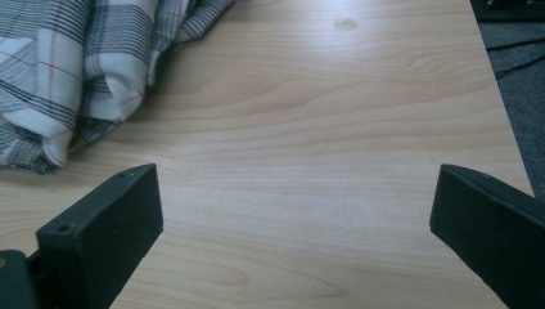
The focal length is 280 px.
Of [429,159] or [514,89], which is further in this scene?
[514,89]

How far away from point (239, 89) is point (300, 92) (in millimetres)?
45

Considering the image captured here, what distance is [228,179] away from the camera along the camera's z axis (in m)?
0.176

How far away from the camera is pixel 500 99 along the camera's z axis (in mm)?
183

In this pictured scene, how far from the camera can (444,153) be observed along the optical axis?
0.558ft

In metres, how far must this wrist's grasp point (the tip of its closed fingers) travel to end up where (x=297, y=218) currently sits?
0.058

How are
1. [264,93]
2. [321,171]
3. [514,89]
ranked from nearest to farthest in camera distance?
1. [321,171]
2. [264,93]
3. [514,89]

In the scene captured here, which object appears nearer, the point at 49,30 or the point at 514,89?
the point at 49,30

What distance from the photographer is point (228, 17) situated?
24.7 cm

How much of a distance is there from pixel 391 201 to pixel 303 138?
65 mm

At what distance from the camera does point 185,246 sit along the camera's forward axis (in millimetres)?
160

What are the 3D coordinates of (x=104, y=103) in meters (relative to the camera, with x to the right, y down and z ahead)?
(-0.107, -0.032, 0.178)

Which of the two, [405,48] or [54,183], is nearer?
[54,183]

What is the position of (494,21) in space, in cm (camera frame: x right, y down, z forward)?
(91.3, -54.5, 113.9)

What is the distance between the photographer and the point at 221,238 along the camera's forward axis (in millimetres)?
160

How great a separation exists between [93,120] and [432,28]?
25.9 centimetres

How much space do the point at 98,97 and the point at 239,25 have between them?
12.8 centimetres

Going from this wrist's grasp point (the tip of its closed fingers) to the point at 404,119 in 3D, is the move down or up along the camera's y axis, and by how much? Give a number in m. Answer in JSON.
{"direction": "up", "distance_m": 0.030}

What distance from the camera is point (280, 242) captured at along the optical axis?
0.156 meters

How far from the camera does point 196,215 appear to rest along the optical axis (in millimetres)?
167

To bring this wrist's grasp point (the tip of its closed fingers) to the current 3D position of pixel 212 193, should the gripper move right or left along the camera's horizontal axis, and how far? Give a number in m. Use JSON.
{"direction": "left", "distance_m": 0.045}

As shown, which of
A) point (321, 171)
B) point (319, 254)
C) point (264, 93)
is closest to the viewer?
point (319, 254)

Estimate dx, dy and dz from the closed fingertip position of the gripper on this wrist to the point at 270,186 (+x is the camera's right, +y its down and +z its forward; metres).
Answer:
(-0.010, 0.013, 0.059)

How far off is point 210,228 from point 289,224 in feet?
0.153

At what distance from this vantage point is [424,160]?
0.556 feet

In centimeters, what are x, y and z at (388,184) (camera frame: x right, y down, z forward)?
(6.9, 1.8, 16.5)

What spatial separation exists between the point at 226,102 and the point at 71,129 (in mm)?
97
